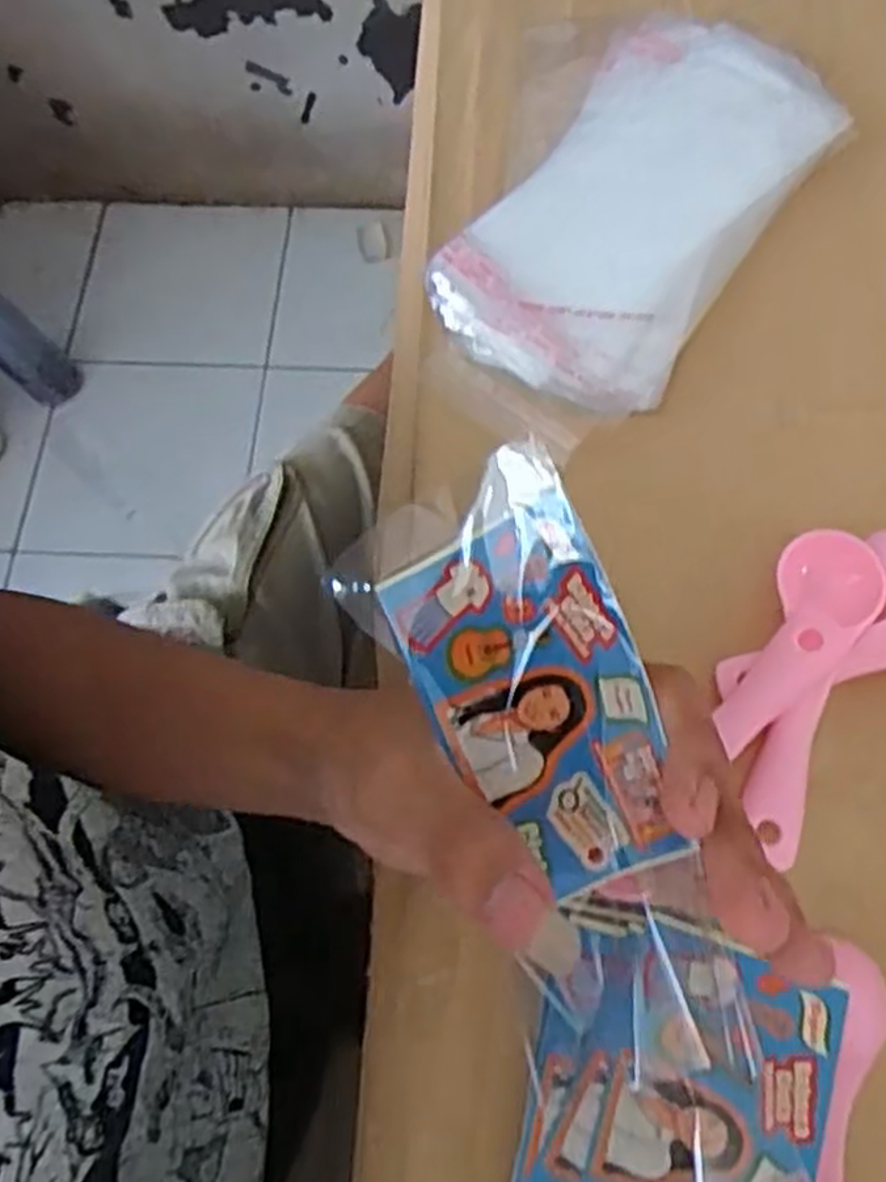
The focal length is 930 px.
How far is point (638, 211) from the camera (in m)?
0.386
